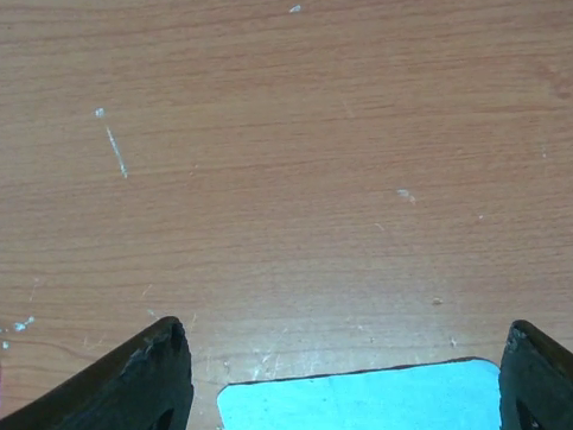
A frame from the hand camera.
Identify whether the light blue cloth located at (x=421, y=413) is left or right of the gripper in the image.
To center on the light blue cloth located at (x=421, y=413), the arm must translate right.
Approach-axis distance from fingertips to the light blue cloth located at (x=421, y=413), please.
Only counting the approach direction, the light blue cloth located at (x=421, y=413) is forward of the fingertip plane by 6.3 centimeters.
